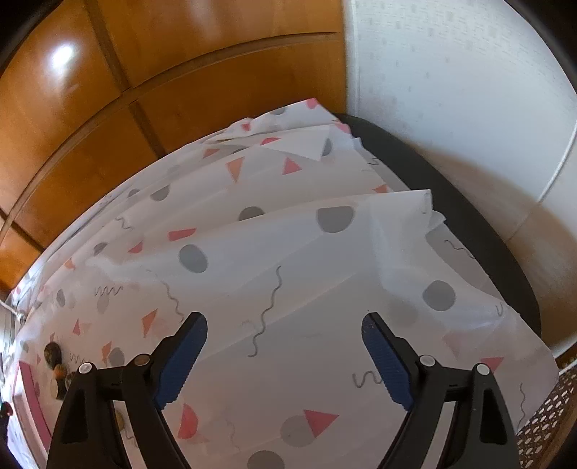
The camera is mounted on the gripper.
How far is point x=238, y=96 from point x=266, y=149 (millimetres)? about 146 mm
Checking: how far is point x=266, y=149 from my camera right now (millimetres)? about 269 mm
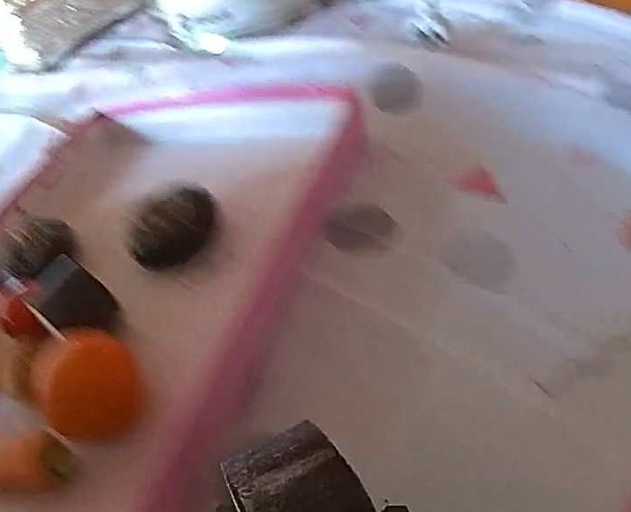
How far is point x=566, y=74 from point x=34, y=342 (millimetres)? about 309 mm
Checking: how far is point x=527, y=485 from my camera right now (millimetres)? about 152 mm
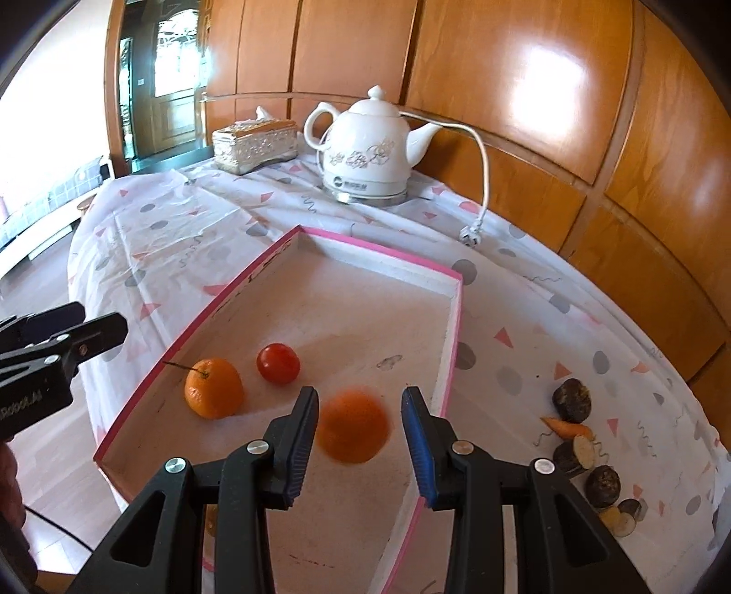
How far is point x=398, y=212 from point x=535, y=389 (millimetres)? about 322 mm
Checking: how far is point x=538, y=109 from my camera right now (millimetres)? about 273 mm
